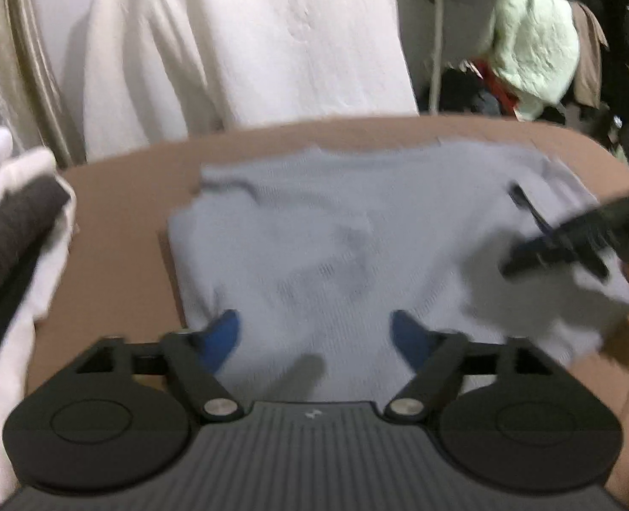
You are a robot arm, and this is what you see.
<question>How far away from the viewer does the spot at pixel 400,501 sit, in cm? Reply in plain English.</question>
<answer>It's about 4.0 centimetres away.</answer>
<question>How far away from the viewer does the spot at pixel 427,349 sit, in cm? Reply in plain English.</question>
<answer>It's about 9.9 centimetres away.</answer>
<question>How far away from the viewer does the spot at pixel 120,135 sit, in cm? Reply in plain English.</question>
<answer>It's about 66.5 centimetres away.</answer>
